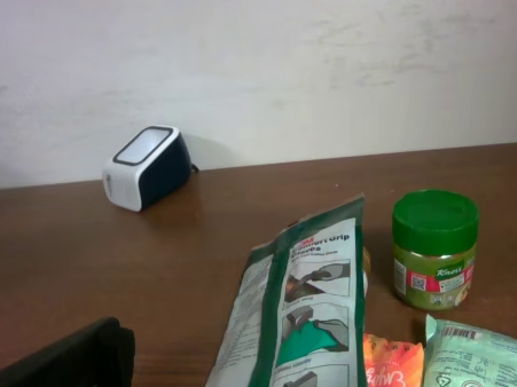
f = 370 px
> Suppose the orange packet located at (394,358) is centered in the frame; which way should the camera turn to center the green packet located at (474,358) instead, left or right?
right
> A scanner reads this picture one horizontal line at a time, beginning with the bottom line. Which of the orange packet located at (394,358) or the ribbed green plastic lid located at (435,213) does it reach first?
the orange packet
> Which direction should a lid resting on the orange packet located at (394,358) be shifted in the image to cover the green packet located at (474,358) instead, right or left?
right
